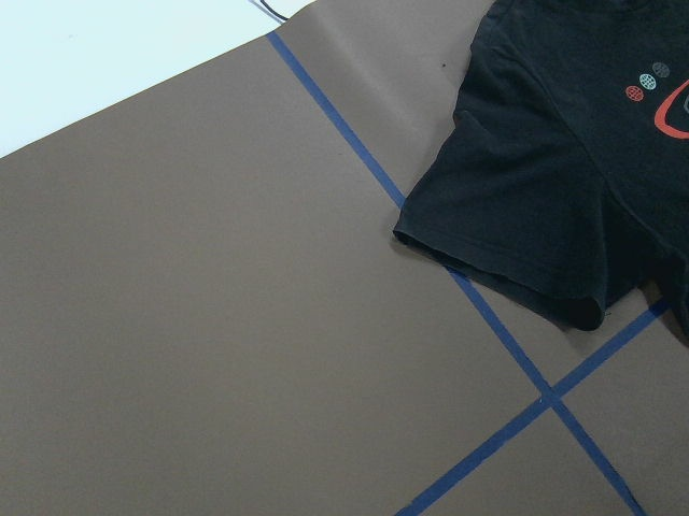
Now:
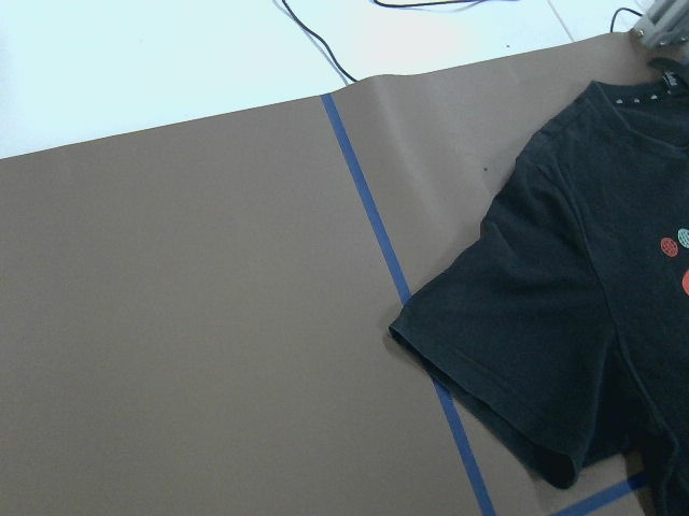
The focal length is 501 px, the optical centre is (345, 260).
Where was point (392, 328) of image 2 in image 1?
[396, 231]
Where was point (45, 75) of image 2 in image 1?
out of view
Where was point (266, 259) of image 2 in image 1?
[259, 199]
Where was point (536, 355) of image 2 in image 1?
[537, 220]
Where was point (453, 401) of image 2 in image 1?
[471, 282]
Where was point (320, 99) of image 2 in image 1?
[266, 38]
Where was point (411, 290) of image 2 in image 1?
[404, 193]
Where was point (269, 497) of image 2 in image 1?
[325, 410]
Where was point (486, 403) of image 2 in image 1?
[501, 276]
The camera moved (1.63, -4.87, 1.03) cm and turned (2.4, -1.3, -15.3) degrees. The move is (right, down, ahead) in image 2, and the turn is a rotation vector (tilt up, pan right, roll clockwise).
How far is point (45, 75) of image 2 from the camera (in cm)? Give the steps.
In image 1: out of view, so can't triangulate
Depth by eye ≈ 55.4 cm
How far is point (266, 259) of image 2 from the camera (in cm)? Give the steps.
In image 1: (259, 199)
Lens distortion: small
Corrected for the turn = (259, 199) rotated by (-2.4, 1.3, 15.3) degrees = (287, 201)
Shift in y = 201 - 259 = -58 px
Pixels from centre = 201 - 260 = -59 px
Depth = (focal length × move down - pixels from centre × move ahead) / shift = (501 × (-4.87) - (-59) × 1.03) / (-58) = (-2439.87 - (-60.77)) / (-58) = -2379.1 / (-58) = 41.0 cm
